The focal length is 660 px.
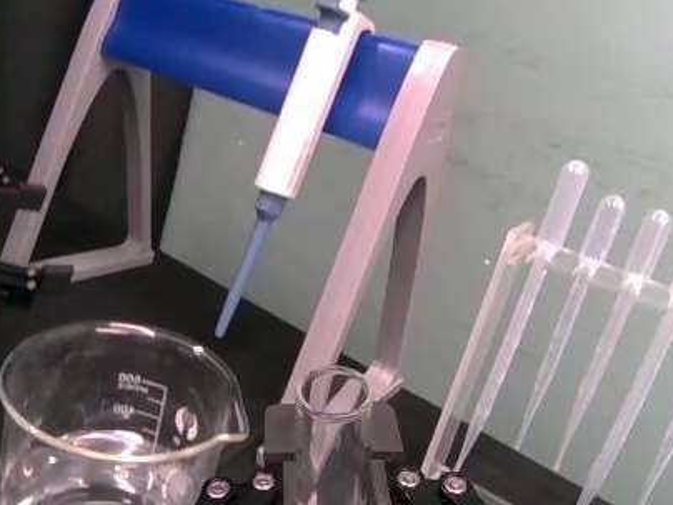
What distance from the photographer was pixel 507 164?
30.98 inches

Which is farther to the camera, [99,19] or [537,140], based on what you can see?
[537,140]

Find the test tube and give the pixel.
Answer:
[332,432]

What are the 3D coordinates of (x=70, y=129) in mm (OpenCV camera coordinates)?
(-214, -99, 507)

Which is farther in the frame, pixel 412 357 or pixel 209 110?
pixel 209 110

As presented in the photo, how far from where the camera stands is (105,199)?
3.207 ft

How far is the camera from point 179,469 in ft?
0.767

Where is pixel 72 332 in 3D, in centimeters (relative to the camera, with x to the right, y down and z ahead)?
(-11.7, 3.6, 28.3)

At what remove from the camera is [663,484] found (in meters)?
0.765

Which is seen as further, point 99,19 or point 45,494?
point 99,19

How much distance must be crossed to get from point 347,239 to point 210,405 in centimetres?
14.1

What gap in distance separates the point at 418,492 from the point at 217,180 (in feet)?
3.040

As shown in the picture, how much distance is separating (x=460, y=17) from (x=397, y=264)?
1.399ft

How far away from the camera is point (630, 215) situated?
73.1 centimetres

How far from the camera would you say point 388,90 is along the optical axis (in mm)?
399

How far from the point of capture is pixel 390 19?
822 millimetres

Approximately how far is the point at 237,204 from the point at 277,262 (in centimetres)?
11.2

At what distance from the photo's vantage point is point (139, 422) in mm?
317
